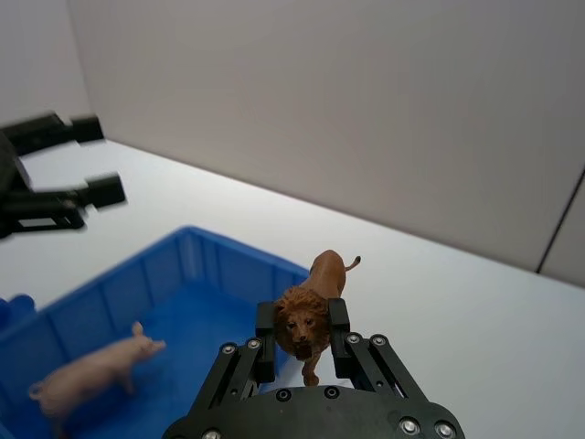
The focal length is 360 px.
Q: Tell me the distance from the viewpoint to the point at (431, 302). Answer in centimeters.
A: 42 centimeters from the camera.
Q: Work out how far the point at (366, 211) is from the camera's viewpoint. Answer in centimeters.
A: Maybe 57 centimeters.
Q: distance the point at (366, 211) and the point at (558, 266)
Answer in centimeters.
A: 26 centimeters
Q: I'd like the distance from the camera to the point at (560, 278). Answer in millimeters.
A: I'd say 449 millimeters.
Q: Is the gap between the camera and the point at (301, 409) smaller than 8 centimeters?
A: Nope
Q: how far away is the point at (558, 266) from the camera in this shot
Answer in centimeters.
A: The camera is 45 centimeters from the point at (558, 266).
